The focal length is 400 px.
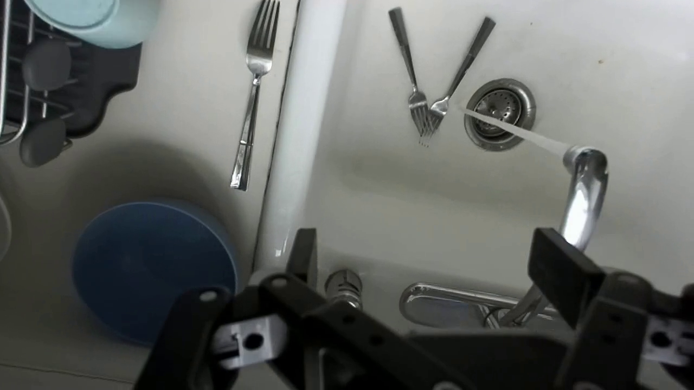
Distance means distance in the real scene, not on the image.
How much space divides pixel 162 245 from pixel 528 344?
1.492ft

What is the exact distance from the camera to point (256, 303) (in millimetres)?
112

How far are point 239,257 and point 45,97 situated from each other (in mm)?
251

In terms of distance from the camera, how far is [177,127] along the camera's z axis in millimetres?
431

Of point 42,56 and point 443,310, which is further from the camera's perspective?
point 443,310

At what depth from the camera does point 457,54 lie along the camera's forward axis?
1.907 feet

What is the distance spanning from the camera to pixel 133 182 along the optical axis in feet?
1.47

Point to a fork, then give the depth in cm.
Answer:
(259, 65), 40.8 cm

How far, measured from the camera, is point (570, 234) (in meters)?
0.30

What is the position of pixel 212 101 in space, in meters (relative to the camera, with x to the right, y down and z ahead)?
(-0.146, -0.102, 0.424)

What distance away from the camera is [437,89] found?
595mm

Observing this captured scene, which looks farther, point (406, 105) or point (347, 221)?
point (406, 105)

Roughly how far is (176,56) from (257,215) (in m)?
0.19

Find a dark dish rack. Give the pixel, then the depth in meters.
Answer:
(103, 92), 0.394 meters

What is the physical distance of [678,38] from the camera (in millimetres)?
559

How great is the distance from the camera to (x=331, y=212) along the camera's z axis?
50.8 centimetres

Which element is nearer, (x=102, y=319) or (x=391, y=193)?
(x=102, y=319)

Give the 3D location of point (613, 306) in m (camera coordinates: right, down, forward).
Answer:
(0.064, 0.026, 0.096)

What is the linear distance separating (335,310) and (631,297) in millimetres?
81
